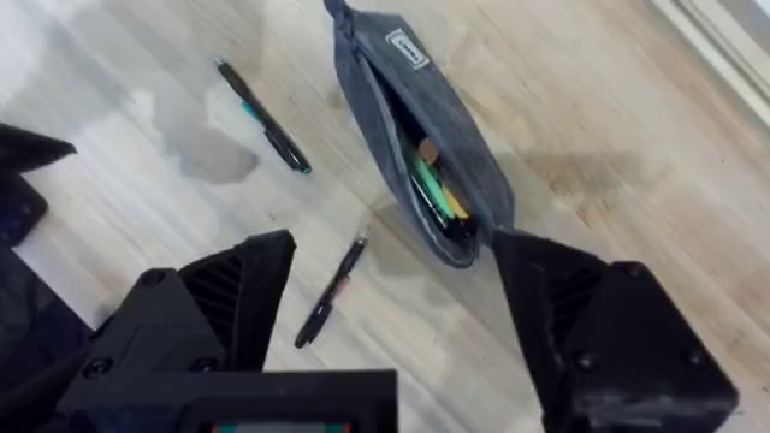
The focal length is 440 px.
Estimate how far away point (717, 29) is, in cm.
35.6
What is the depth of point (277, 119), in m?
0.425
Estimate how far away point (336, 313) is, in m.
0.443
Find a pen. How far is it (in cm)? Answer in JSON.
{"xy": [279, 138], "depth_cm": 42.0}
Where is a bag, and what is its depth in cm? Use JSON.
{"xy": [407, 107], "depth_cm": 34.1}
